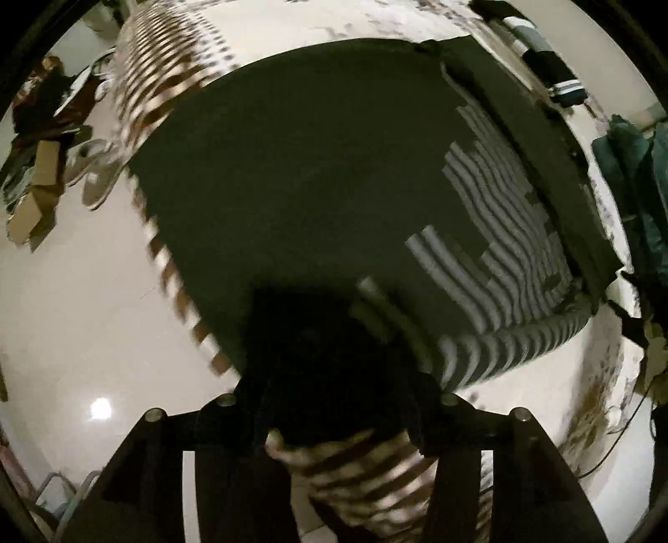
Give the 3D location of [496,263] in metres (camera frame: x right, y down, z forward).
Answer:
(0.149, -0.018, 0.207)

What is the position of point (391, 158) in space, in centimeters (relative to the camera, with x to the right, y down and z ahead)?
(4.6, -10.5, 19.7)

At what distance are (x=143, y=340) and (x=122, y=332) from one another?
3.5 centimetres

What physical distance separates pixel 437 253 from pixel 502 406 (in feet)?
0.653

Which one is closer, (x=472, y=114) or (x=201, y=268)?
(x=201, y=268)

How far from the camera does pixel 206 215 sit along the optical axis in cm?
17.6

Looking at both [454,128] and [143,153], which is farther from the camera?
[454,128]

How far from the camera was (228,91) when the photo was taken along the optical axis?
17.0 centimetres

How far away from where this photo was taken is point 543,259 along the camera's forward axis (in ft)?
0.731

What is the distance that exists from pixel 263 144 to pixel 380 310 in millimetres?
158

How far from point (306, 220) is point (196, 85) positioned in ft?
0.611

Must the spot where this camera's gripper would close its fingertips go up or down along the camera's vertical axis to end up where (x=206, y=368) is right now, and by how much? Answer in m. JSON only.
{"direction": "down", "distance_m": 0.057}

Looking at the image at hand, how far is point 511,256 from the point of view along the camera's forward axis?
0.695ft

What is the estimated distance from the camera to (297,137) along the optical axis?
0.600 ft

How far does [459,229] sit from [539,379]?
0.732ft

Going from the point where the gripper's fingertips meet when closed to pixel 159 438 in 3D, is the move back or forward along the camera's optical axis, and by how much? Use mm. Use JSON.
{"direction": "back", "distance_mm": 76}

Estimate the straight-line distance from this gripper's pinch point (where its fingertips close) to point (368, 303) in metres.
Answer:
0.059

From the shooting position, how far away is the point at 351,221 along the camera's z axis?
189 millimetres

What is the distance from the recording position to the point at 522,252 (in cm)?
21.6

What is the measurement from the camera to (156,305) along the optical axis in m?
0.239

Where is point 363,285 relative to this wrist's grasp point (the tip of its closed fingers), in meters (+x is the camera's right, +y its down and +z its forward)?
(0.020, -0.033, 0.054)

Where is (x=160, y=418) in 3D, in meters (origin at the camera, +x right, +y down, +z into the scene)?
(-0.061, 0.047, 0.064)

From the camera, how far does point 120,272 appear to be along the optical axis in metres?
0.233
